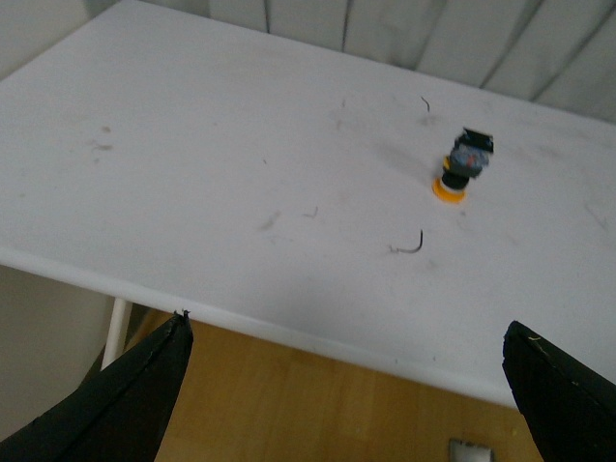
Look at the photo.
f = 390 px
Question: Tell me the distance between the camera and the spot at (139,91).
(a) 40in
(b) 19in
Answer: b

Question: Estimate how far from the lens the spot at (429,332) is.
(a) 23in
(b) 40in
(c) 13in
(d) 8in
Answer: c

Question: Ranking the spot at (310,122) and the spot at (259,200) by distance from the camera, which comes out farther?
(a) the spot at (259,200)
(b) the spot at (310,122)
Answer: b

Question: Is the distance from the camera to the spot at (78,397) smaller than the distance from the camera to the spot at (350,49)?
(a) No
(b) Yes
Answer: b

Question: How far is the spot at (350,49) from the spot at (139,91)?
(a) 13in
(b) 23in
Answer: a

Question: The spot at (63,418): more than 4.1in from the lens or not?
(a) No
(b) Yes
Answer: a

